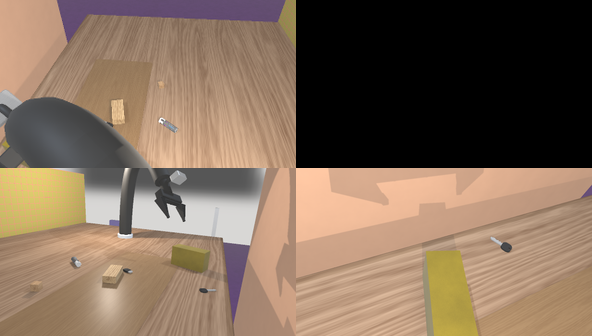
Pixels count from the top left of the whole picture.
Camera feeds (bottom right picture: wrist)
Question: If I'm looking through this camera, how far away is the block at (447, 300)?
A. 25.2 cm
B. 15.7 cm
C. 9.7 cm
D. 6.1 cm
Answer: A

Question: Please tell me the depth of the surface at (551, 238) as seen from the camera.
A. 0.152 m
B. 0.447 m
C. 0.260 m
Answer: B

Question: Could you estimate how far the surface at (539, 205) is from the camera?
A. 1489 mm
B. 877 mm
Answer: B

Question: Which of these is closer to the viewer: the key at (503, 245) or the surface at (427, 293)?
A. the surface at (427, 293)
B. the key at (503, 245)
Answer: A

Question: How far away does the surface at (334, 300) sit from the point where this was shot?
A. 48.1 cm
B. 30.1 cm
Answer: B

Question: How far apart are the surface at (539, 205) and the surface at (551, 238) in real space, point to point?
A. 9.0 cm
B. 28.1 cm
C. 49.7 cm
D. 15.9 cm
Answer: C

